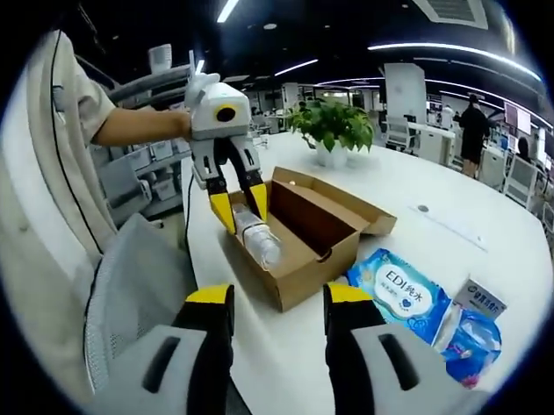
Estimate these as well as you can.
Q: What's the distance to pixel (283, 107) from the camera position? A rough figure will do.
A: 5.9m
Q: Which is closer: pixel (228, 73), pixel (183, 143)?
A: pixel (183, 143)
Q: distance from pixel (305, 87) to pixel (228, 73)? A rough figure will do.
A: 2.7m
Q: Looking at this photo, what's the depth of pixel (305, 87)? A rough figure will do.
A: 5.5m
Q: is the camera less than 0.7m away from pixel (371, 211)
A: yes
Q: Of pixel (383, 201) and pixel (167, 270), which is a longer way from the camera?
A: pixel (383, 201)
Q: Estimate the true distance between pixel (283, 107) and pixel (383, 201). A rough figure will do.
A: 6.5m
